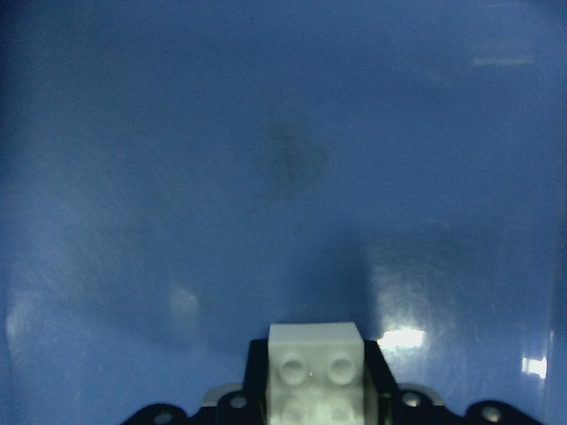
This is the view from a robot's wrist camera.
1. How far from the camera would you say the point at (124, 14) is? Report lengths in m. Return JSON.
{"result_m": 0.140}
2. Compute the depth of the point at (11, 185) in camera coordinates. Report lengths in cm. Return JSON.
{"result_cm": 14.3}
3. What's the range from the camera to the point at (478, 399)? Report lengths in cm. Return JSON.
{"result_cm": 16.3}
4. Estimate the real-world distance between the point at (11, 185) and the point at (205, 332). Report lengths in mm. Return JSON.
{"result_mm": 86}
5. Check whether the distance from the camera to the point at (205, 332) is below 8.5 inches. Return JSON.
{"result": true}
